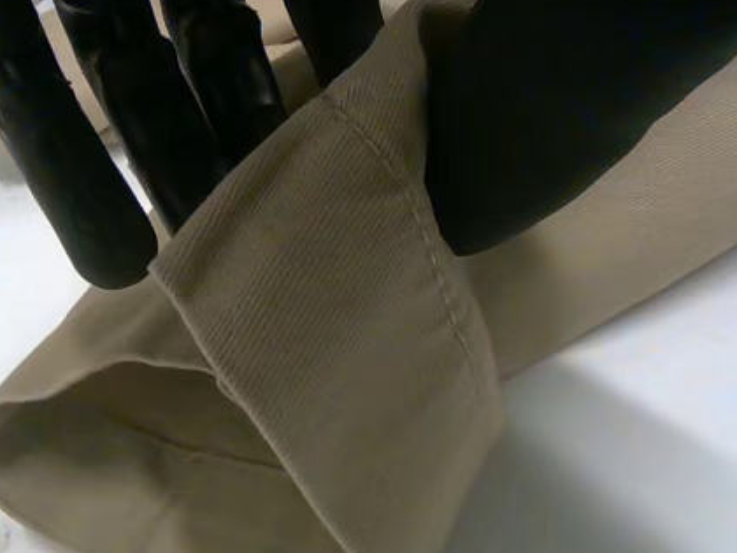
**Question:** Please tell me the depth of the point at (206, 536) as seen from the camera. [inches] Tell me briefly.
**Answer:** From the lens, the point at (206, 536) is about 5.7 in away.

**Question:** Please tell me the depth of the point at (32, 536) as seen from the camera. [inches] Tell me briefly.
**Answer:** From the lens, the point at (32, 536) is about 6.5 in away.

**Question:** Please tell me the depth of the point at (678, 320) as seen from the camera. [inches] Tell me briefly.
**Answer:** From the lens, the point at (678, 320) is about 5.8 in away.

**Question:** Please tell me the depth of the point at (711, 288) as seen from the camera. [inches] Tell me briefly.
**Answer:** From the lens, the point at (711, 288) is about 5.9 in away.

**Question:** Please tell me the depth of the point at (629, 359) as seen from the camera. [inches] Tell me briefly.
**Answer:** From the lens, the point at (629, 359) is about 5.7 in away.

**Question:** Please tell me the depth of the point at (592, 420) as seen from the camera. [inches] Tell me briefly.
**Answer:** From the lens, the point at (592, 420) is about 5.5 in away.

